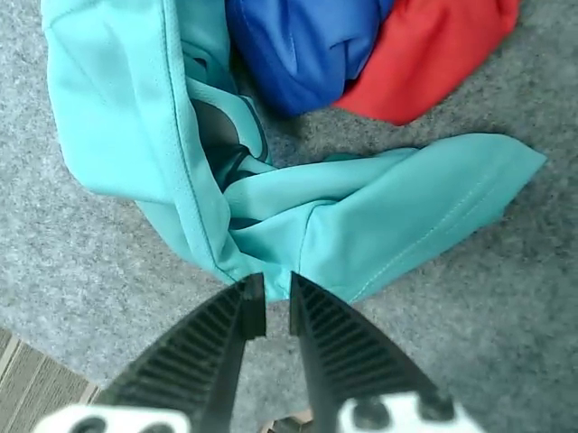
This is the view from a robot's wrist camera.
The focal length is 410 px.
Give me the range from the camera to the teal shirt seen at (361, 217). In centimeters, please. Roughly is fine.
18 centimeters
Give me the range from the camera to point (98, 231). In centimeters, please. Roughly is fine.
24 centimeters
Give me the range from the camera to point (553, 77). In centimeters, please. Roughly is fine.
20 centimeters
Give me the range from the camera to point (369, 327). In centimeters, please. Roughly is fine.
11 centimeters
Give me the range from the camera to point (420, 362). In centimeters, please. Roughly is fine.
22 centimeters
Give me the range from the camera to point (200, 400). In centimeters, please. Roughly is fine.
8 centimeters
